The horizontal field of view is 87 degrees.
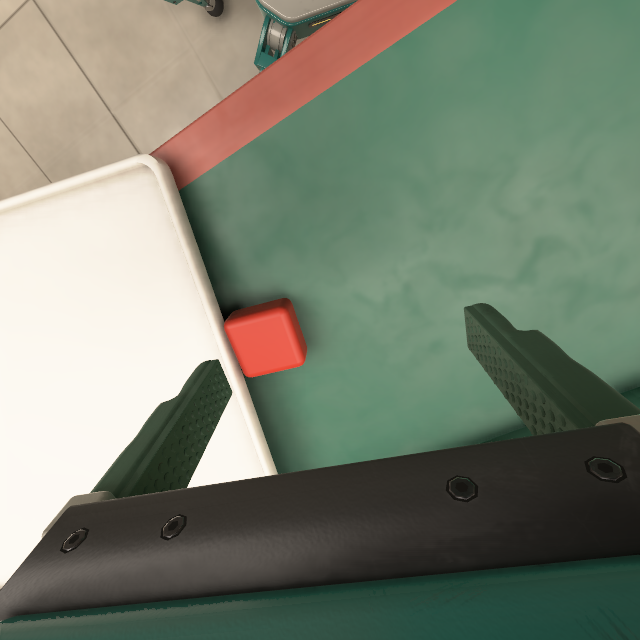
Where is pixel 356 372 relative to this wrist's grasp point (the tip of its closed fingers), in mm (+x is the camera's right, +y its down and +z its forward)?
(22, 29, 127)

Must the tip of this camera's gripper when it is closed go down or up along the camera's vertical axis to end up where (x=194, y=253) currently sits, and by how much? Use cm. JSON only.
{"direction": "up", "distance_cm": 6.0}

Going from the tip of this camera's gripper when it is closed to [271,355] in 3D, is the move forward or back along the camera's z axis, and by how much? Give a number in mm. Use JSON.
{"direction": "forward", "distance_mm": 92}

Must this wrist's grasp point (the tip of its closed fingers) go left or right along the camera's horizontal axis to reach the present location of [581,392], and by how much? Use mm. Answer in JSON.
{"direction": "right", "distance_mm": 54}

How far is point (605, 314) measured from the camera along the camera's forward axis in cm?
24.8

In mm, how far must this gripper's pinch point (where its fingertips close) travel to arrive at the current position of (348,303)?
108

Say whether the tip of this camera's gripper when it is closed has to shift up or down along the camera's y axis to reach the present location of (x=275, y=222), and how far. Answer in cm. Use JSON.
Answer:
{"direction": "up", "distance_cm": 8.3}

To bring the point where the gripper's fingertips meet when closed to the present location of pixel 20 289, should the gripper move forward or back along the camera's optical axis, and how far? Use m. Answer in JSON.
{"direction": "forward", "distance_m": 0.103}

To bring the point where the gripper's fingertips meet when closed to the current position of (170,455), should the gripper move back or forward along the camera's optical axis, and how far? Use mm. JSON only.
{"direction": "back", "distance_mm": 43}

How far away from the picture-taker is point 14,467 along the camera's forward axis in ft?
1.030

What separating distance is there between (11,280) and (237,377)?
0.187 metres

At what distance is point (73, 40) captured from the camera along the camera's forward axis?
90.1 centimetres

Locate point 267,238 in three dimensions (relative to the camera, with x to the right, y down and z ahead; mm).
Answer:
(-37, -58, 239)

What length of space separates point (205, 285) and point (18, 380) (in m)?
0.197

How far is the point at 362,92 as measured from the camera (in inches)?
7.92

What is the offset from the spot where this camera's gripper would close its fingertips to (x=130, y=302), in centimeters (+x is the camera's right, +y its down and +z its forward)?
(-15.0, -2.8, 9.7)

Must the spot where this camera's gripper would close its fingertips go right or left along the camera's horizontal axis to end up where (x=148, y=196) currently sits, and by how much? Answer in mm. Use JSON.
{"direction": "left", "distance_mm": 123}

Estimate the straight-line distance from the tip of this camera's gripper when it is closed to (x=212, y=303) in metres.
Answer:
0.121

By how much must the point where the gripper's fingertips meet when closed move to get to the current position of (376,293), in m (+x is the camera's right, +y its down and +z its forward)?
(0.034, -0.035, 0.099)

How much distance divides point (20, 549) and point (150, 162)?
1.385 ft
